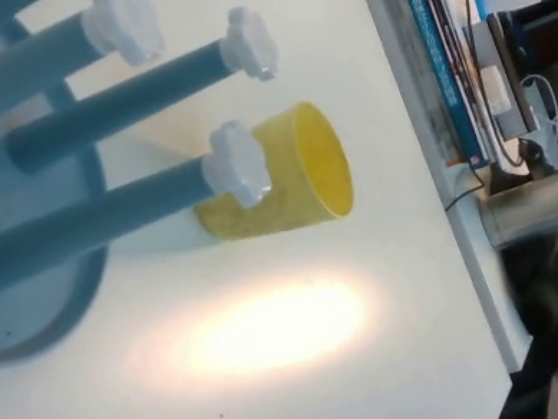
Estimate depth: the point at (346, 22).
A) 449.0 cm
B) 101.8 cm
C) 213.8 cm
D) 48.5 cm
B) 101.8 cm

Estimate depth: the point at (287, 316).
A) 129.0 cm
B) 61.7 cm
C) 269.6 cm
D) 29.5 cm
B) 61.7 cm

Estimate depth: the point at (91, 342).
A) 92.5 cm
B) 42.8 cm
B) 42.8 cm

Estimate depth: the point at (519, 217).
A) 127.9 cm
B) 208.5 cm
A) 127.9 cm

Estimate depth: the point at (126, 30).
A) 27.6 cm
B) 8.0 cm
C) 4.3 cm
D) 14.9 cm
A) 27.6 cm

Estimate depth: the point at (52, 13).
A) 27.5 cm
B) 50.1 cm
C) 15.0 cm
B) 50.1 cm

